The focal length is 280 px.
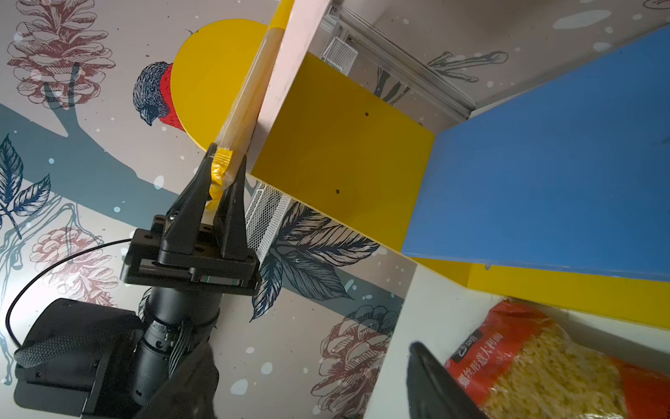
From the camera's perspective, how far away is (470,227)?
0.352 metres

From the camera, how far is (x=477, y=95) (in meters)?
0.688

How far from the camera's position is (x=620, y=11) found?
0.432 metres

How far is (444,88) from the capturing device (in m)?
0.695

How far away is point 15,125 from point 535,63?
948mm

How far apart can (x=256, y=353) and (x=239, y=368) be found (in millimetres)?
42

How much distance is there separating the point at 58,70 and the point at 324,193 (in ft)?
1.745

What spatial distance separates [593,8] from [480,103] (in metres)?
0.273

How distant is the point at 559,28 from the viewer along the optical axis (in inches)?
19.10

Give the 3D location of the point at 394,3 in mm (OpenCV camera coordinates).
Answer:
(114, -379, 554)

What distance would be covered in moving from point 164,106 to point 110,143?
11.7 centimetres

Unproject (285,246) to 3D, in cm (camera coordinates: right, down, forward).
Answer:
(-10.8, 7.3, 60.6)

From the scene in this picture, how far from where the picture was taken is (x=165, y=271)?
19.6 centimetres

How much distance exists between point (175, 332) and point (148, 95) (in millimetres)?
481

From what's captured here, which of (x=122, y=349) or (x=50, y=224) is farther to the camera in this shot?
(x=50, y=224)

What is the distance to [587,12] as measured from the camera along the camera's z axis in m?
0.449

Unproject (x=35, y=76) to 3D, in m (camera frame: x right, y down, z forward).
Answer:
(-0.533, -0.219, 0.450)

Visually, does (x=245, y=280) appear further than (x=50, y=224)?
No

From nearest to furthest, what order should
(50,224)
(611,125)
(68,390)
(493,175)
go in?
(68,390) < (611,125) < (493,175) < (50,224)

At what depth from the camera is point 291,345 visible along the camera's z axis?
0.612 metres

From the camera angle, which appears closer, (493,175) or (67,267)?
(493,175)

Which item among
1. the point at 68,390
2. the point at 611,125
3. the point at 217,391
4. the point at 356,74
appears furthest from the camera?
the point at 356,74

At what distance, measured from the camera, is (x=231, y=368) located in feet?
1.875
